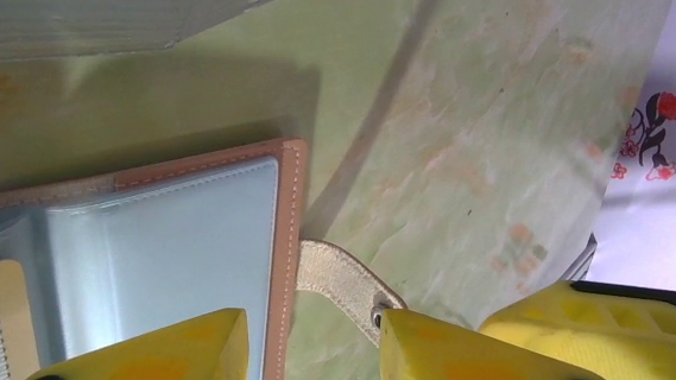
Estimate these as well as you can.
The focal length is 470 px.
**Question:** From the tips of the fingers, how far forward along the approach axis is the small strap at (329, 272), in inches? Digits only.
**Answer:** 2.2

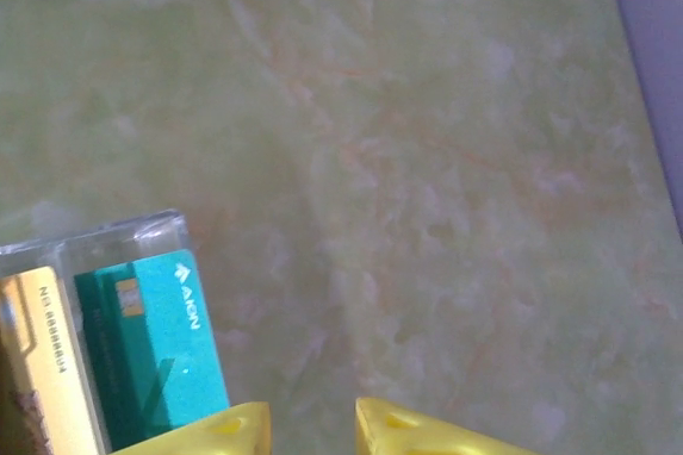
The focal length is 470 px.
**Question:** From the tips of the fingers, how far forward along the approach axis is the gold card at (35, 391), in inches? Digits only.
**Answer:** 1.4

